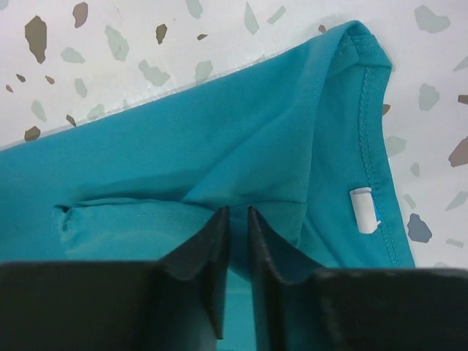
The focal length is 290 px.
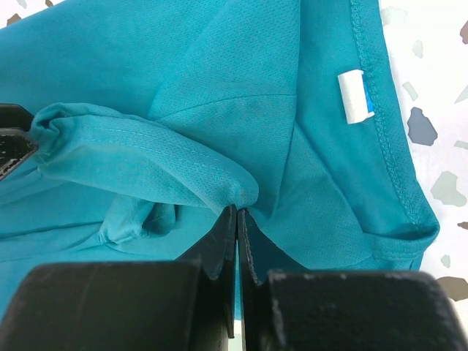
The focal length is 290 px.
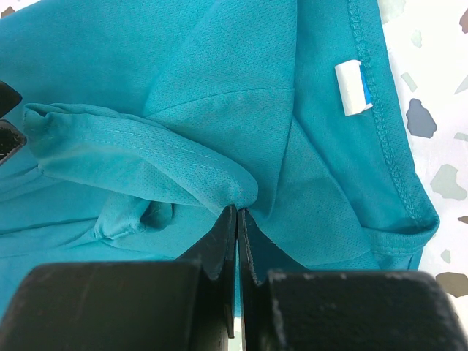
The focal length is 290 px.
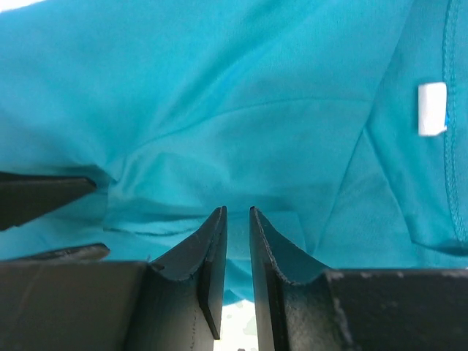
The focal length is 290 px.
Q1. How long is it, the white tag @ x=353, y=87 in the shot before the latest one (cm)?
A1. 2.6cm.

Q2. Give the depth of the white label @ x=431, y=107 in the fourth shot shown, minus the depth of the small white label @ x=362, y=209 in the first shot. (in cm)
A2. -2.4cm.

